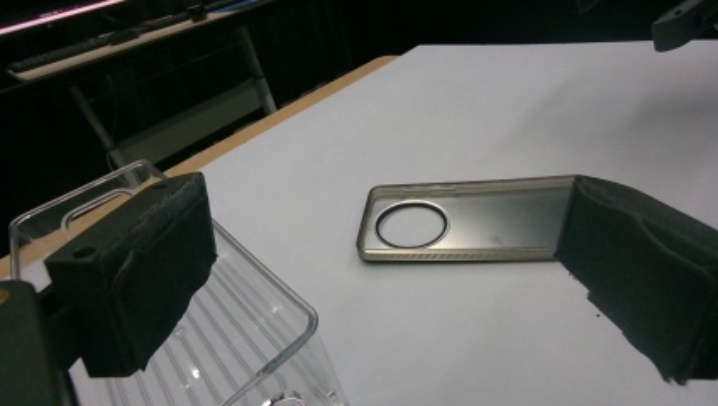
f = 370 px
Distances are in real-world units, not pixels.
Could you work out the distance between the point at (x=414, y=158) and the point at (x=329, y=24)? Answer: 98.2 inches.
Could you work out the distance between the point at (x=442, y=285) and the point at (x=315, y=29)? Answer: 101.6 inches.
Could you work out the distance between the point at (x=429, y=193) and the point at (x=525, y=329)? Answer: 5.5 inches.
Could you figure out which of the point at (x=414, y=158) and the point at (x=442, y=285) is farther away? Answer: The point at (x=414, y=158).
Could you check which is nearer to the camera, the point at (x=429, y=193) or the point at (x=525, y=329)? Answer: The point at (x=525, y=329).
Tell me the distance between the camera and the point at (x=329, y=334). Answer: 8.7 inches.
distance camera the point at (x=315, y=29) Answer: 97.4 inches.
